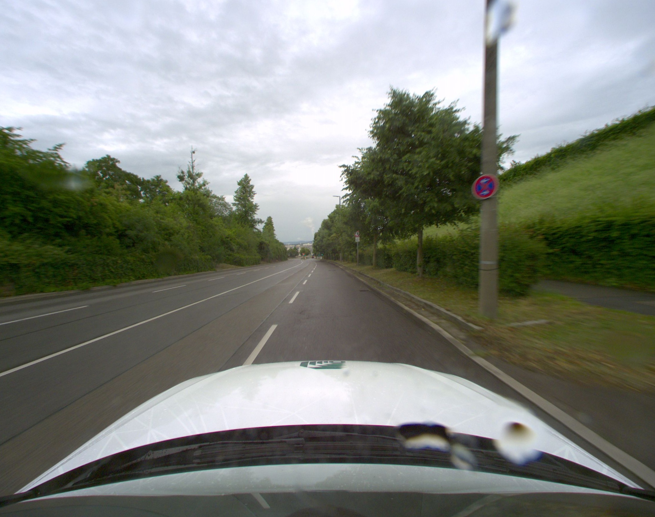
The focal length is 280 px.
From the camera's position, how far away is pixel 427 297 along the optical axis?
798cm

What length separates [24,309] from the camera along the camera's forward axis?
8008mm

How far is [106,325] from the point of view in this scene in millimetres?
6161

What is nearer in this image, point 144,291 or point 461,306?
point 461,306

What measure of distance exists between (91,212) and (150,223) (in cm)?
348

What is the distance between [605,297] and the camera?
596 cm

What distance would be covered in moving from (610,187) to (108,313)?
1825 centimetres

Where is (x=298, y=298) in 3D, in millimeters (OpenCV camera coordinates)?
(-1055, 1409, 9865)

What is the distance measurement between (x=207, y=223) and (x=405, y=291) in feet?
98.8

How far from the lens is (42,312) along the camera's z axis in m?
7.60

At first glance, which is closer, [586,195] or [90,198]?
[586,195]

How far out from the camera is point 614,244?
759 cm

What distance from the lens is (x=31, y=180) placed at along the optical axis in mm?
11044

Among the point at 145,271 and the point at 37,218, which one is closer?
the point at 37,218

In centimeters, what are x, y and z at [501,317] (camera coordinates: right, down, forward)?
(311, 105, 513)

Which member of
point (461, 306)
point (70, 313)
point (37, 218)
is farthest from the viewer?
point (37, 218)

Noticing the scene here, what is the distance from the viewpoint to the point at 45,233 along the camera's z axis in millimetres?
12095

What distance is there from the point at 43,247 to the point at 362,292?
548 inches

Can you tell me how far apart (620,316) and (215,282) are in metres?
16.3

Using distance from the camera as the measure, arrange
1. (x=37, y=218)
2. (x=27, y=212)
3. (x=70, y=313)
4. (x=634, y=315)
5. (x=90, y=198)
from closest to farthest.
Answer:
(x=634, y=315)
(x=70, y=313)
(x=27, y=212)
(x=37, y=218)
(x=90, y=198)

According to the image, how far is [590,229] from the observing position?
8125mm

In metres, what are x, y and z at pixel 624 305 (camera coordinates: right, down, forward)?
(5.47, 0.85, 5.33)

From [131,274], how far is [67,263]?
4.25 metres
